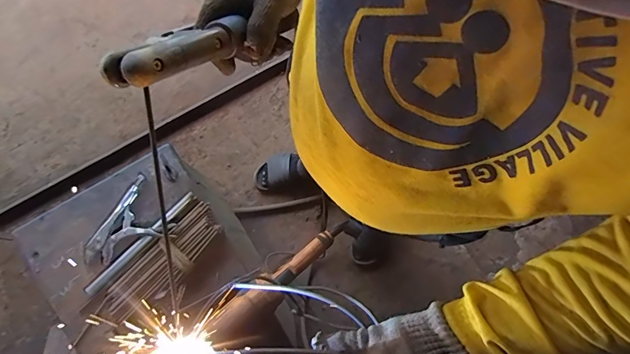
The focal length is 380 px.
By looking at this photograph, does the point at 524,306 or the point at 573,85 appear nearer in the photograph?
the point at 573,85

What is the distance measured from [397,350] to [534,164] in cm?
20.0

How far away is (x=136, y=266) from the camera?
673mm

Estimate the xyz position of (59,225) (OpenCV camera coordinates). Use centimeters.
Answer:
(-46.1, 8.7, 67.9)

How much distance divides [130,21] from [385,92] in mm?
1479

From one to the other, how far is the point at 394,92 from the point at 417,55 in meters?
0.03

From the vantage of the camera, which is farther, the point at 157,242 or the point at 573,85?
the point at 157,242

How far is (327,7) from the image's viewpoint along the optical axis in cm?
21.4

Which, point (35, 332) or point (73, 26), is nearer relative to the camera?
point (35, 332)

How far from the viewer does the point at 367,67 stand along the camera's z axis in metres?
0.22

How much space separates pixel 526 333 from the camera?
11.42 inches

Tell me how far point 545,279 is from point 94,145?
1314 mm

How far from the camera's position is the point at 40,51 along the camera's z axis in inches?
54.51

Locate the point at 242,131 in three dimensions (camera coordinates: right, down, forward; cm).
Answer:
(-24.6, -15.6, 128.0)

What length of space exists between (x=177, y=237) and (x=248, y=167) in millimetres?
597

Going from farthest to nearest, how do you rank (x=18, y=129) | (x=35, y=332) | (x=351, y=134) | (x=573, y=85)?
(x=18, y=129)
(x=35, y=332)
(x=351, y=134)
(x=573, y=85)

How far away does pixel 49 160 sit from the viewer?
1227mm

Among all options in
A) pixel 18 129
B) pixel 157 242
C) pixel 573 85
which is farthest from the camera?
pixel 18 129

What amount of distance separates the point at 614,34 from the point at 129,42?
152.0 centimetres

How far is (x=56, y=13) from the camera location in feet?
4.75

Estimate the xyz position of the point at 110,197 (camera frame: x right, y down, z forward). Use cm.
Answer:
(-37.9, 3.8, 69.6)

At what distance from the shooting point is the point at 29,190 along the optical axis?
119.0cm

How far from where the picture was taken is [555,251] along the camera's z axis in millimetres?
309
